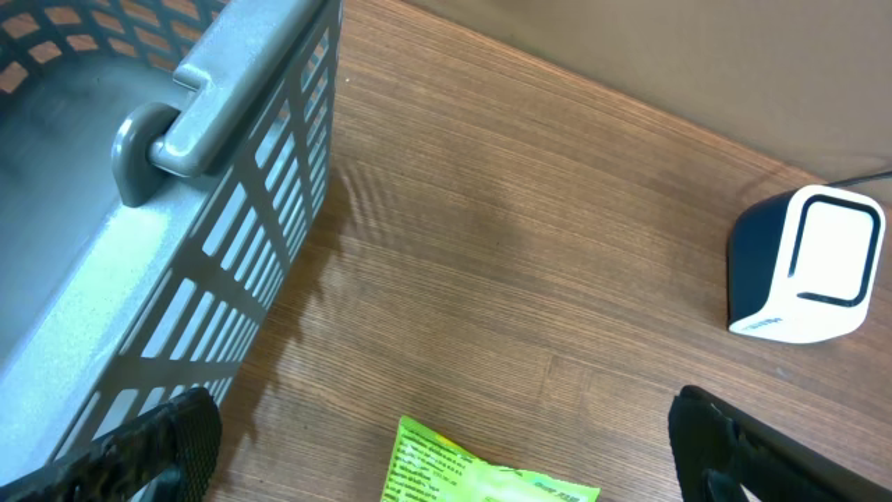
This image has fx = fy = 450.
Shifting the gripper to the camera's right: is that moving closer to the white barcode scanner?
Yes
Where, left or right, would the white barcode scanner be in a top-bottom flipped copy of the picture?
Right
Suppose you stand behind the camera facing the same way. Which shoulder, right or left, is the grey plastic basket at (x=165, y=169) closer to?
Left
